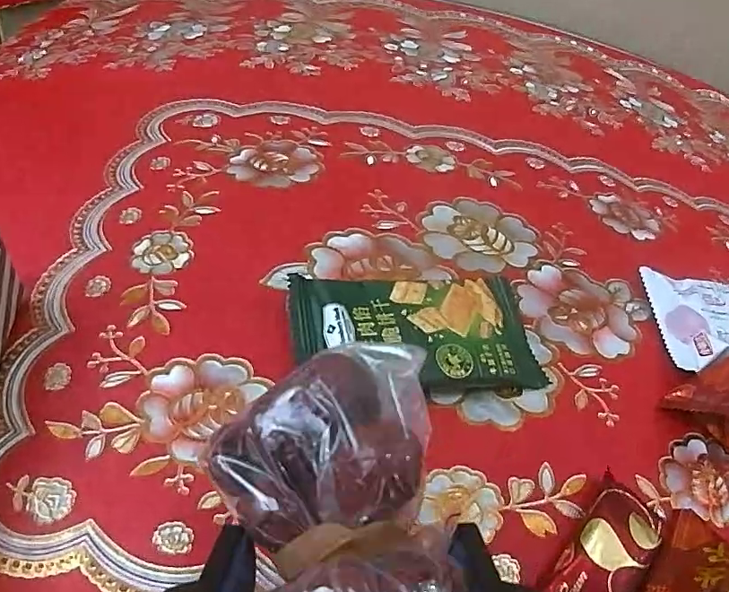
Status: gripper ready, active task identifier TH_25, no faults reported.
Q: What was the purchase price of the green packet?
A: The photo cannot show this.
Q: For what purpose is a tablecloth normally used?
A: Covering and protecting a table.
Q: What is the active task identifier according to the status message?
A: TH_25
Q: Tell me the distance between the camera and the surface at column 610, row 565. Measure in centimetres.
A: 14.4
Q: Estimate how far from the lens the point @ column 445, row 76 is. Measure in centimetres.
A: 38.4
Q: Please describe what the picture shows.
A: The picture shows a clear plastic bag of dark reddish items held in front of the camera, with a green packet and several other wrapped packages lying on a red floral cloth.
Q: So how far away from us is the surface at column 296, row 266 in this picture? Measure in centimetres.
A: 22.5
